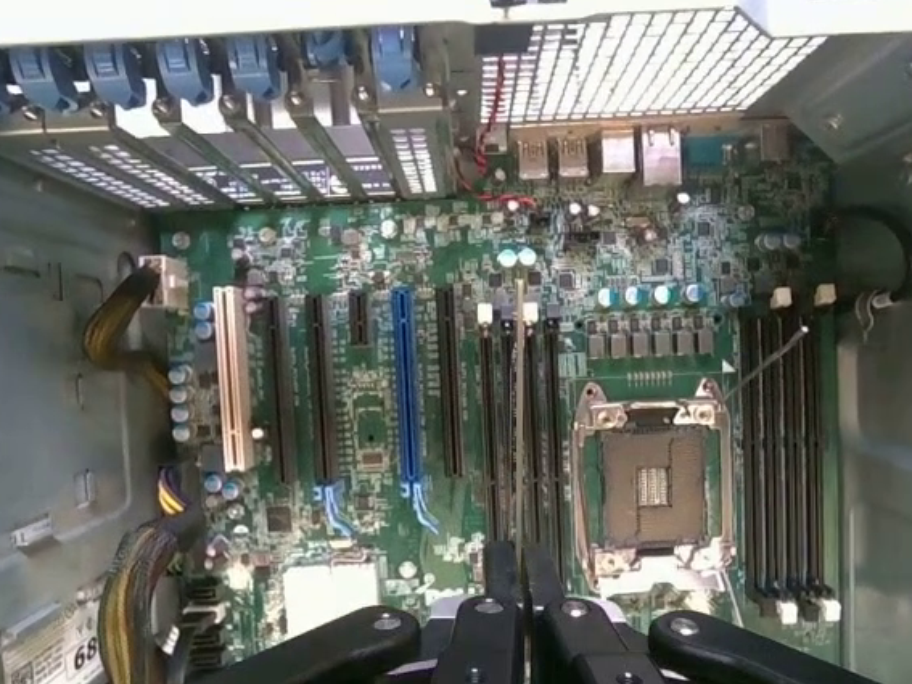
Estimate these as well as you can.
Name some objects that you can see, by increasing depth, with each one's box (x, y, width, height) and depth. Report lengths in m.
1. blue plastic latch: [156, 39, 58, 67]; 0.175 m
2. blue plastic latch: [225, 35, 56, 65]; 0.176 m
3. blue plastic latch: [84, 43, 62, 66]; 0.176 m
4. blue plastic latch: [10, 47, 69, 66]; 0.177 m
5. blue plastic latch: [372, 27, 48, 65]; 0.180 m
6. blue plastic latch: [302, 31, 45, 38]; 0.181 m
7. black yellow cable bundle: [84, 266, 85, 130]; 0.234 m
8. black RAM slot: [347, 290, 25, 56]; 0.294 m
9. blue expansion slot: [391, 286, 47, 247]; 0.294 m
10. black RAM slot: [306, 295, 32, 188]; 0.294 m
11. black RAM slot: [436, 286, 27, 192]; 0.295 m
12. black RAM slot: [265, 298, 31, 186]; 0.296 m
13. black RAM slot: [479, 328, 24, 213]; 0.298 m
14. black RAM slot: [804, 319, 20, 268]; 0.301 m
15. green motherboard: [159, 137, 681, 524]; 0.302 m
16. black RAM slot: [544, 320, 22, 253]; 0.303 m
17. black RAM slot: [521, 327, 27, 215]; 0.305 m

